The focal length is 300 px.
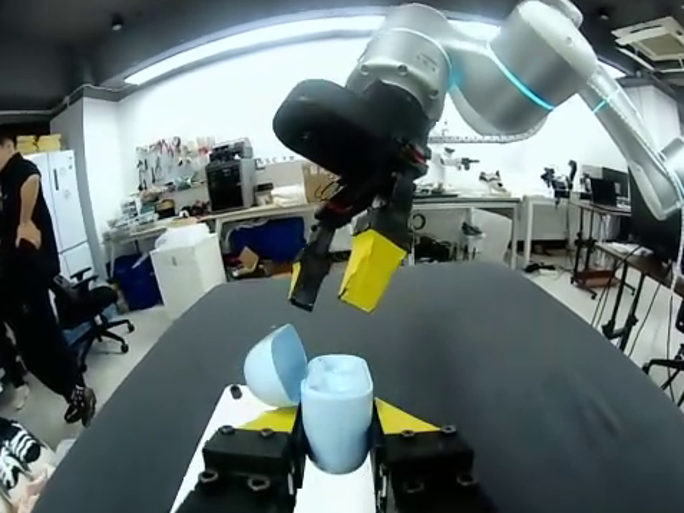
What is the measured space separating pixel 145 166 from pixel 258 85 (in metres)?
1.621

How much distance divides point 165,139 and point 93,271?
1704 millimetres

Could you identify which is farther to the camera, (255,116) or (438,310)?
(255,116)

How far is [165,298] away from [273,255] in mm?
1072

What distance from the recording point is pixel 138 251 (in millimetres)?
2992

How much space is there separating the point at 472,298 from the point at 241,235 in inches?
98.57

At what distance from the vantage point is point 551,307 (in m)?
0.414

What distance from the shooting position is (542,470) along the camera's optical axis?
158 millimetres

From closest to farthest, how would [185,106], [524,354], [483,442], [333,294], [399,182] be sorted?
[399,182], [483,442], [524,354], [333,294], [185,106]

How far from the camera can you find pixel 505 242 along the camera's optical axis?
251.8 cm

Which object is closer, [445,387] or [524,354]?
[445,387]

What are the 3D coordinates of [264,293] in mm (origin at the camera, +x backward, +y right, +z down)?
(-591, -155, 72)

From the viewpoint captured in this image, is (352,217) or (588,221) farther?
(588,221)

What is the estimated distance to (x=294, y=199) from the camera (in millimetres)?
2505

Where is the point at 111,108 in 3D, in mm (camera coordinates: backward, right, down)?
(-2643, -2869, -1974)

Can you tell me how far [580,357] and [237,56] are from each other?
364.7 cm

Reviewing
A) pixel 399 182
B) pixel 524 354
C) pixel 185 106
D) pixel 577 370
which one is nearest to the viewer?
pixel 399 182

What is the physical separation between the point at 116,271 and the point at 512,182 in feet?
13.014

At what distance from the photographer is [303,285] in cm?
24.3

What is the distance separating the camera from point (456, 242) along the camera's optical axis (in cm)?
306.3

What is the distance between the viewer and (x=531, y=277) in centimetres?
247.5

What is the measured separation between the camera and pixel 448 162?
249.7 cm

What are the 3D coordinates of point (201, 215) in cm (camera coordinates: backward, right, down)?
(-265.5, -133.1, -41.3)
